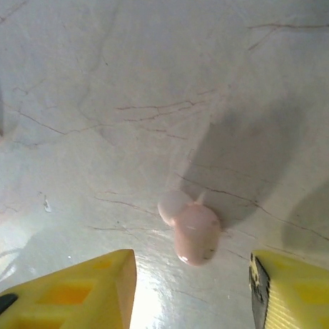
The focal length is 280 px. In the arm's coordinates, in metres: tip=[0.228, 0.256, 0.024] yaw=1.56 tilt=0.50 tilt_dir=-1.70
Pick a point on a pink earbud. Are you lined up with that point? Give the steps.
Pink earbud: at (193, 230)
Going straight down, the gripper lands at: (201, 252)
Offset right in the image ≈ -0.004 m
Offset up in the image ≈ 0.008 m
Image right, in the arm's axes = (cos(yaw), sin(yaw)) = (cos(1.56), sin(1.56)) = (0.011, 1.000)
Image up, in the arm's axes = (-sin(yaw), cos(yaw)) = (-1.000, 0.011)
Move = offset right × image right + offset up × image up = -0.004 × (0.011, 1.000) + 0.008 × (-1.000, 0.011) = (-0.008, -0.004) m
Target = tip + move = (0.228, 0.256) + (-0.008, -0.004) = (0.220, 0.252) m
Distance to move = √((-0.008)² + (-0.004)²) = 0.009 m
Lined up (within 0.02 m)? 0.009 < 0.02, so yes
